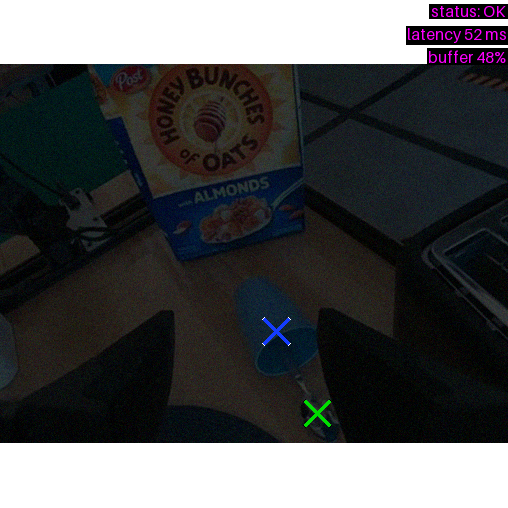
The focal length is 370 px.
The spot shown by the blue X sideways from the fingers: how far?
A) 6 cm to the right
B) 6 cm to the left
A)
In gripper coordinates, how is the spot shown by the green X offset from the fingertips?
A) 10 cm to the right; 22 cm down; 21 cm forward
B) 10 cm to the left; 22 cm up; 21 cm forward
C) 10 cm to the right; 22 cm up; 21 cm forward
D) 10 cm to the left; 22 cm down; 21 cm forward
A)
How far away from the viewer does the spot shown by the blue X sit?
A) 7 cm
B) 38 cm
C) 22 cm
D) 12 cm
B)
